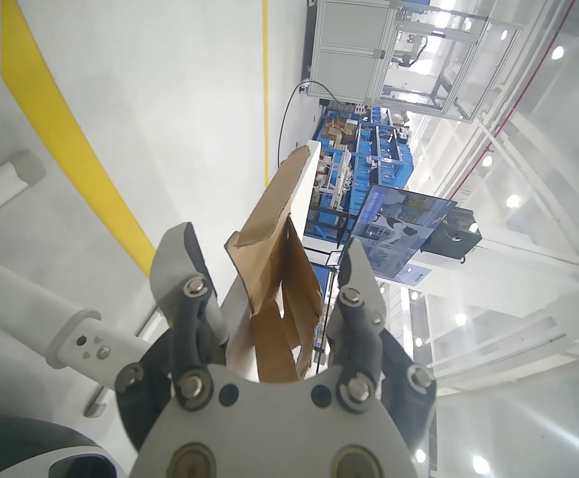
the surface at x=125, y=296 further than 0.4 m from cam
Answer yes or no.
Yes.

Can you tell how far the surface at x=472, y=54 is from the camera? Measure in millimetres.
2036 mm.

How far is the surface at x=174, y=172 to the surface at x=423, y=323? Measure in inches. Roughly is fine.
256 in.

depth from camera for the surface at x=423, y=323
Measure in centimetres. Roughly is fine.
534 cm.

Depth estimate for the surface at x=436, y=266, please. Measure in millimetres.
3432 mm.

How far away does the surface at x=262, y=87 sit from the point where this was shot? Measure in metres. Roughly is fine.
1.52 m.

